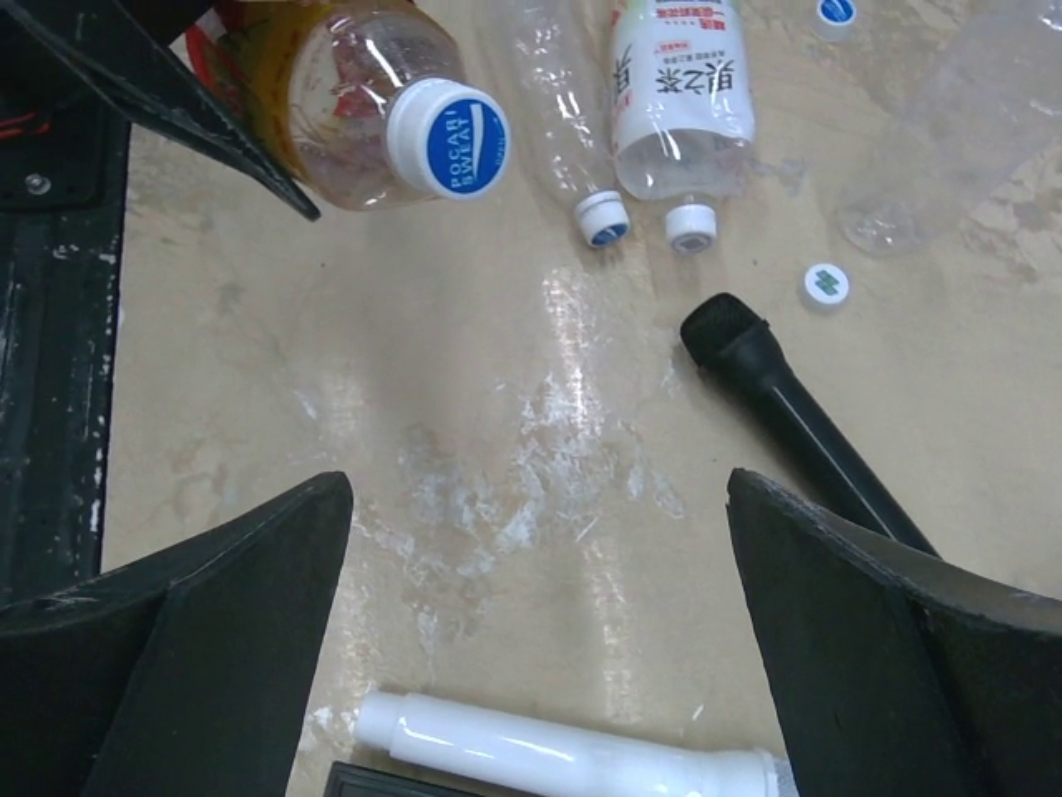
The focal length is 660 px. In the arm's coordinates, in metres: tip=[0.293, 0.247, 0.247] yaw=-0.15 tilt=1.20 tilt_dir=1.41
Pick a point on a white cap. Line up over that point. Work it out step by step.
White cap: pixel (448, 132)
Going straight down, the gripper lands at: (530, 570)
Gap right in the picture ≈ -0.024 m
Gap up in the picture ≈ 0.090 m
Picture right, in the arm's axes = (cos(yaw), sin(yaw)) = (cos(-0.15), sin(-0.15)) = (0.989, -0.149)
Picture up, in the arm's axes = (-sin(yaw), cos(yaw)) = (0.149, 0.989)
Move = gap right × picture right + gap up × picture up = -0.024 × (0.989, -0.149) + 0.090 × (0.149, 0.989) = (-0.010, 0.093) m
New position = tip + move = (0.293, 0.247) + (-0.010, 0.093) = (0.283, 0.340) m
Length of the move = √((-0.010)² + 0.093²) = 0.094 m
Lined up before the move (within 0.02 m)? 0.094 ≥ 0.02, so no
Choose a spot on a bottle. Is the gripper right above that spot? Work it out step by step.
Bottle: pixel (986, 112)
Going straight down, the gripper lands at: (530, 570)
Gap right in the picture ≈ 0.220 m
Gap up in the picture ≈ 0.206 m
Picture right, in the arm's axes = (cos(yaw), sin(yaw)) = (cos(-0.15), sin(-0.15)) = (0.989, -0.149)
Picture up, in the arm's axes = (-sin(yaw), cos(yaw)) = (0.149, 0.989)
Move = gap right × picture right + gap up × picture up = 0.220 × (0.989, -0.149) + 0.206 × (0.149, 0.989) = (0.248, 0.171) m
New position = tip + move = (0.293, 0.247) + (0.248, 0.171) = (0.541, 0.418) m
Length of the move = √(0.248² + 0.171²) = 0.301 m
Lined up (within 0.02 m)? 0.301 ≥ 0.02, so no
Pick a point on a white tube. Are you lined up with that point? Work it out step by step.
White tube: pixel (548, 759)
Going straight down, the gripper lands at: (530, 570)
Gap right in the picture ≈ 0.009 m
Gap up in the picture ≈ -0.093 m
Picture right, in the arm's axes = (cos(yaw), sin(yaw)) = (cos(-0.15), sin(-0.15)) = (0.989, -0.149)
Picture up, in the arm's axes = (-sin(yaw), cos(yaw)) = (0.149, 0.989)
Move = gap right × picture right + gap up × picture up = 0.009 × (0.989, -0.149) + (-0.093) × (0.149, 0.989) = (-0.005, -0.093) m
New position = tip + move = (0.293, 0.247) + (-0.005, -0.093) = (0.288, 0.154) m
Length of the move = √((-0.005)² + (-0.093)²) = 0.093 m
Lined up (within 0.02 m)? 0.093 ≥ 0.02, so no
